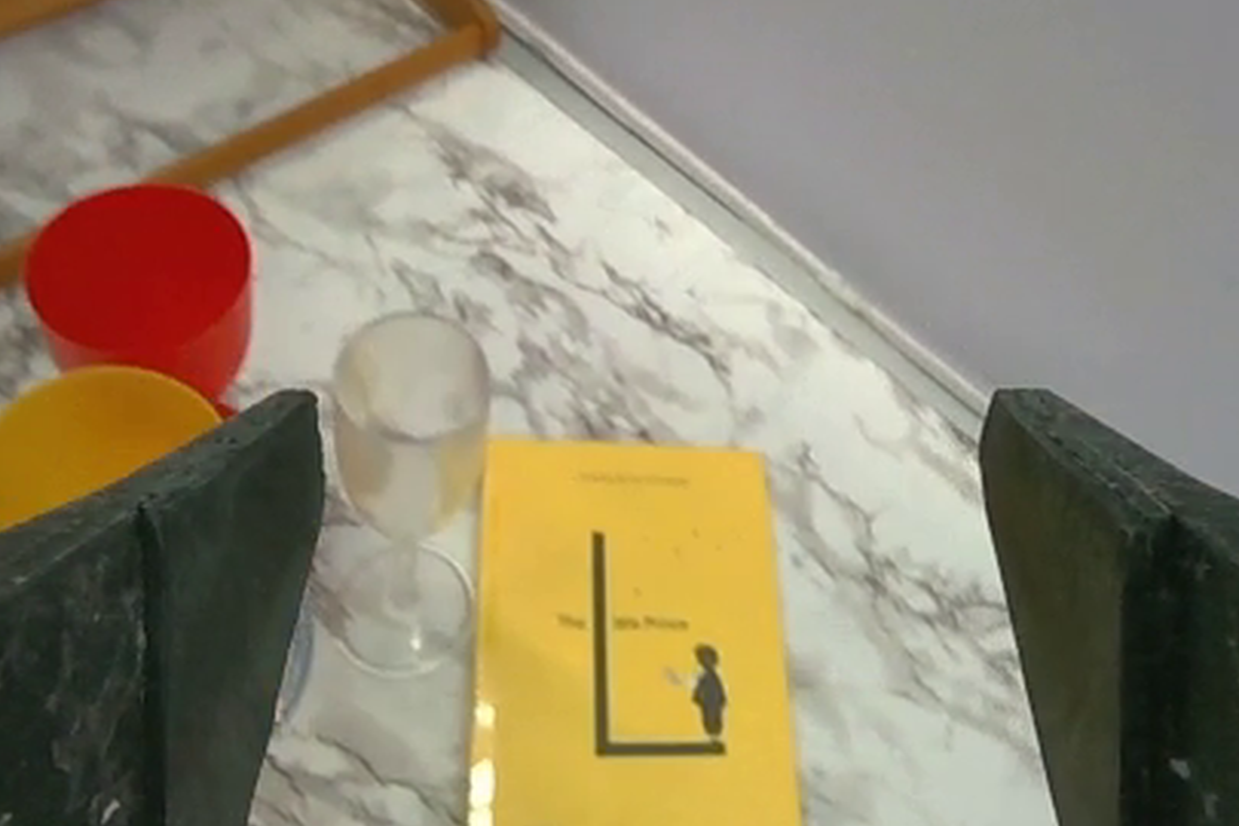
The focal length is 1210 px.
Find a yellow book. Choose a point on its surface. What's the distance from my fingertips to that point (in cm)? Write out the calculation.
Where the fingertips would meet: at (654, 410), depth: about 14.9 cm
Yellow book: at (631, 699), depth: about 55.9 cm
Forward = object depth - fingertip depth = 55.9 - 14.9 = 41.0 cm
Right of the fingertips: about -2.9 cm
Down from the fingertips: about 18.4 cm
Distance = sqrt(forward^2 + right^2 + down^2) = sqrt(41.0^2 + (-2.9)^2 + 18.4^2) = 45.0 cm
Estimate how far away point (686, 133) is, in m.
0.799
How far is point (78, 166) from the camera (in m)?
0.690
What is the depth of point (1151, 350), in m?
0.645
